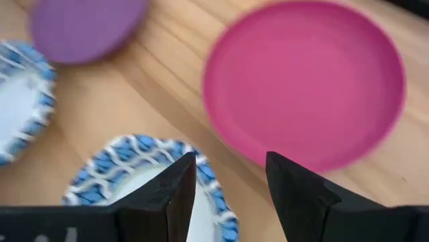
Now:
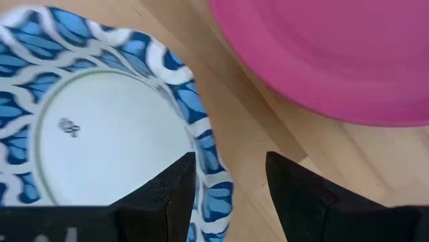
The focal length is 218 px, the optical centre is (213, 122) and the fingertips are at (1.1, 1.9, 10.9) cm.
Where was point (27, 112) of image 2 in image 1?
[104, 197]
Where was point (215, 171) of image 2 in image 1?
[226, 210]
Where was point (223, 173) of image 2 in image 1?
[231, 211]
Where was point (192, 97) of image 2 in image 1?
[209, 169]
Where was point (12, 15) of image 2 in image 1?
[115, 140]
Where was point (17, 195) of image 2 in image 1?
out of view
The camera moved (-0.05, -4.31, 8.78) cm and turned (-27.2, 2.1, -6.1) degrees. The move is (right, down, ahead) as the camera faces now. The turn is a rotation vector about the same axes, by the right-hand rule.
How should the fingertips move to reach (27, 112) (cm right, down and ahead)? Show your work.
In image 1: (104, 197)
Lens distortion: small
With the camera's turn undone = (104, 197) rotated by (27.2, -2.1, 6.1) degrees = (96, 79)
Disparity in x = 96 − 27 = 69 px
Pixels from centre = 96 − 213 = -117 px
Depth = (focal length × move right − pixels from centre × move ahead) / disparity = (218 × (-0.05) − (-117) × 8.78) / 69 = (-10.9 − (-1027.26)) / 69 = 1016.36 / 69 = 14.7 cm
Right of the camera ≈ -12.7 cm
Down from the camera ≈ -0.7 cm
Offset = (right, down, depth) − fingertips = (-12.7, -0.7, 14.7) − (1.1, 1.9, 10.9) = (-13.8, -2.6, 3.8) cm
Would the fingertips close on that exact spot? no
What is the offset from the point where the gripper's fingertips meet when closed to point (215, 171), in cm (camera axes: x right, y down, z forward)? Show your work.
In image 1: (226, 210)
Lens distortion: small
With the camera's turn undone = (226, 210) rotated by (27.2, -2.1, 6.1) degrees = (214, 103)
Disparity in y = 103 − 171 = -68 px
Pixels from centre = 103 − 122 = -19 px
Depth = (focal length × move down − pixels from centre × move ahead) / disparity = (218 × (-4.31) − (-19) × 8.78) / (-68) = (-939.58 − (-166.82)) / (-68) = -772.76 / (-68) = 11.4 cm
Right of the camera = (x − centre x) × depth / focal length = (215 − 213) × 11.4 / 218 = 0.1 cm
Down from the camera = (y − centre y) × depth / focal length = (171 − 122) × 11.4 / 218 = 2.6 cm
Offset = (right, down, depth) − fingertips = (0.1, 2.6, 11.4) − (1.1, 1.9, 10.9) = (-1.0, 0.7, 0.5) cm
Would the fingertips close on that exact spot? yes
